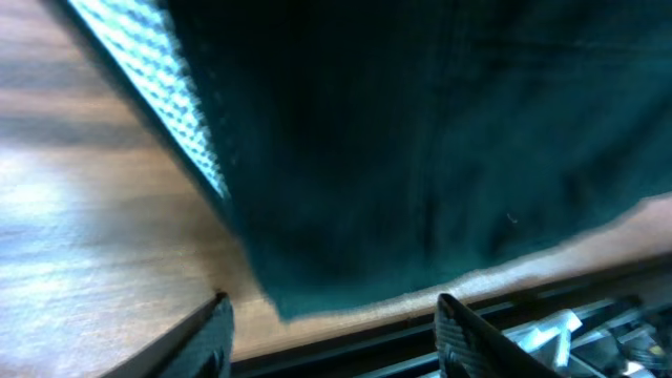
The range from the camera to the spot at pixel x=162, y=267 is 3.0 inches.
Measured from the camera, the farther of the spot at pixel x=444, y=347 and the spot at pixel x=379, y=343 is the spot at pixel x=379, y=343.
The Euclidean distance from the spot at pixel x=444, y=347 to the spot at pixel x=162, y=267 measures 2.8 inches.
Relative to the camera, the spot at pixel x=519, y=266 sits at a depth of 6.5 inches.
